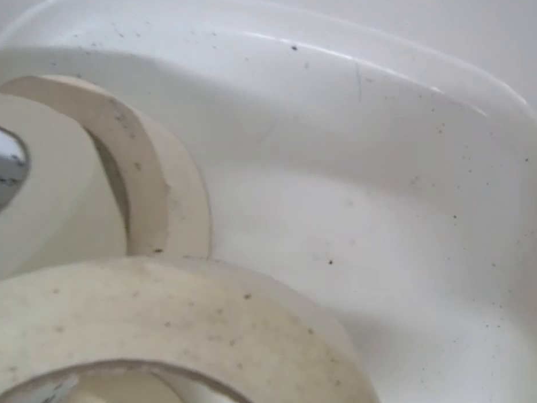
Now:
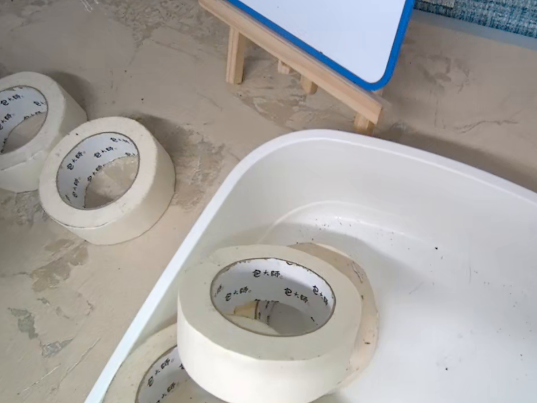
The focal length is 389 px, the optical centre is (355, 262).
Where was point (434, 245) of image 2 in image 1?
[291, 43]
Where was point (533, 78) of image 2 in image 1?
out of view
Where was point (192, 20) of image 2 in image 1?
out of view
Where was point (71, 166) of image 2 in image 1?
out of view
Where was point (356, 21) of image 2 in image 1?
out of view
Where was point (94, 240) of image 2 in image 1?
out of view
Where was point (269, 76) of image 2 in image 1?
out of view
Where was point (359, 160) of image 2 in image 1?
out of view
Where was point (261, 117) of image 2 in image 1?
out of view
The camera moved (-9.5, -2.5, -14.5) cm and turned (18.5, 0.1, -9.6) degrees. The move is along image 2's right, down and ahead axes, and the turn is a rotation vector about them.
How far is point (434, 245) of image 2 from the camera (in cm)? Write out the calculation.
Match in image 1: (291, 43)
Lens distortion: small, but non-square pixels can throw off triangulation
Depth by eye: about 36.8 cm
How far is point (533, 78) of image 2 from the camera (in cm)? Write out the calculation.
Match in image 1: out of view, so can't triangulate
Depth by eye: about 43.2 cm
